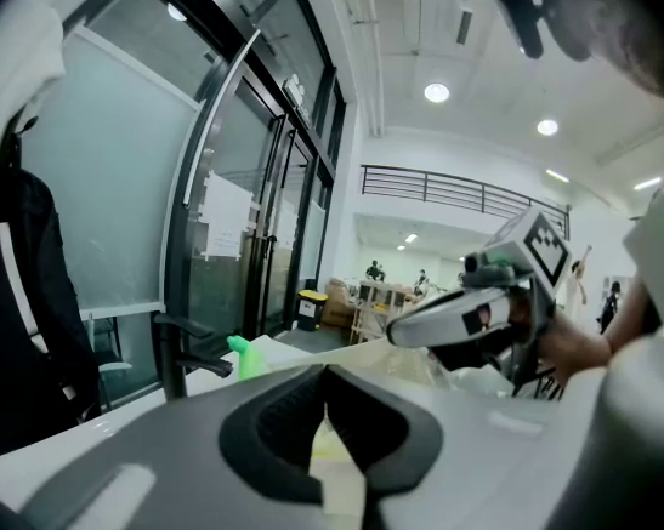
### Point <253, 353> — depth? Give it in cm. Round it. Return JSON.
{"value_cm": 34}

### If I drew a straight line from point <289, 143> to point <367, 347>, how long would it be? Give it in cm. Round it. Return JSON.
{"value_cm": 206}

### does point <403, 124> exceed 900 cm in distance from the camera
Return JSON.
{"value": false}

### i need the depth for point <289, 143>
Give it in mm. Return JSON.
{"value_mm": 1706}

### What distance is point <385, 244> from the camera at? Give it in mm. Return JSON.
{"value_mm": 4769}

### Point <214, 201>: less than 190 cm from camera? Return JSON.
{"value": true}

